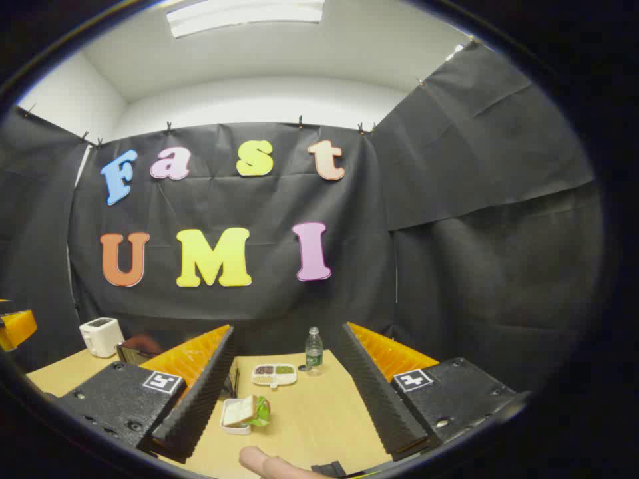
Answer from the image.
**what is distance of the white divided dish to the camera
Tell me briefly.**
About 61.2 cm from the camera.

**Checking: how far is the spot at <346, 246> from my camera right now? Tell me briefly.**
The depth is 110.3 cm.

